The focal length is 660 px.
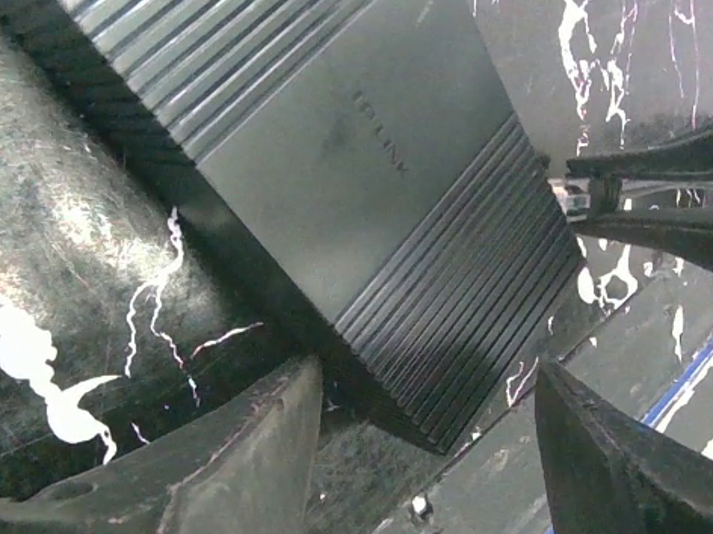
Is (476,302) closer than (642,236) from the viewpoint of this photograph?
Yes

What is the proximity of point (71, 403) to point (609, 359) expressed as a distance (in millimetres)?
199

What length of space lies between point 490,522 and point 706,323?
0.17m

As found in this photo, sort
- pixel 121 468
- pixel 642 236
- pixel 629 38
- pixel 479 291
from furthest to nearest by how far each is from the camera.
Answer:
1. pixel 629 38
2. pixel 642 236
3. pixel 479 291
4. pixel 121 468

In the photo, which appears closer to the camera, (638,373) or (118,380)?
(118,380)

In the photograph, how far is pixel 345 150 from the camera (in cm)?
12.0

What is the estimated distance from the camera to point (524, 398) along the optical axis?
21.7 centimetres

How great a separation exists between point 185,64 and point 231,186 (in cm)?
1.9

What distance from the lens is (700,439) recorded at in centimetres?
31.7

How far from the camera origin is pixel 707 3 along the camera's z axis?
25.4 cm

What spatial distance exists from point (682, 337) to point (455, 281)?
0.20 meters

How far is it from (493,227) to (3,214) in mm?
95

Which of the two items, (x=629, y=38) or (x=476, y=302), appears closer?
(x=476, y=302)

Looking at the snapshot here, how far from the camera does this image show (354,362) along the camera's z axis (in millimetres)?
133

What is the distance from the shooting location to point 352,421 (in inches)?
6.50

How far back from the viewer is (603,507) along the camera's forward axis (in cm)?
8.6

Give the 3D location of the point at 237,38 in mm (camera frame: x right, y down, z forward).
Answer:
(-18, -35, 105)

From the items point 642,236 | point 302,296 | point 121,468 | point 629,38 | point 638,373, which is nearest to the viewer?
point 121,468

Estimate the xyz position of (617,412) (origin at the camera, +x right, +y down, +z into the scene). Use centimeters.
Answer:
(4.2, 2.4, 10.1)

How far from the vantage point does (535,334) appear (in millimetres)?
163

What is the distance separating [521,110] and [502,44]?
2.0 centimetres

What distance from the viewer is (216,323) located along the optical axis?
0.450ft

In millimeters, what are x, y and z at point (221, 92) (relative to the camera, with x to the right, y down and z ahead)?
(-20, -27, 105)
